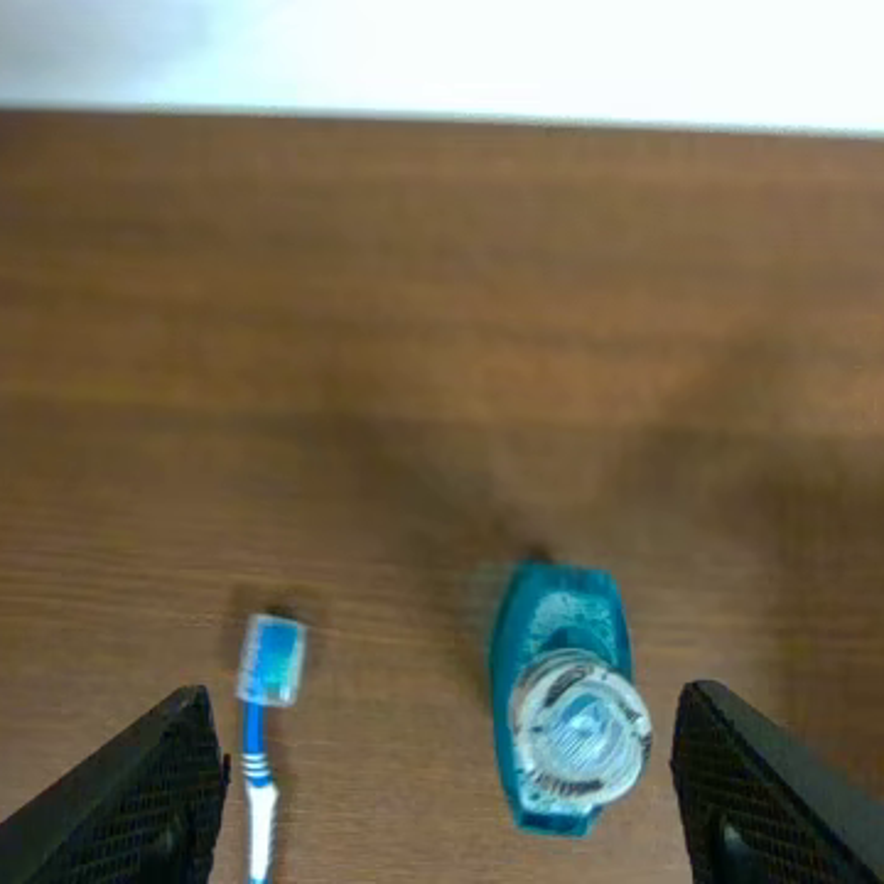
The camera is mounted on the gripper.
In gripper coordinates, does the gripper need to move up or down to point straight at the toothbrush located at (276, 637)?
Move down.
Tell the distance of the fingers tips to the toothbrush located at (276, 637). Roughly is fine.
Close to 0.27 m.
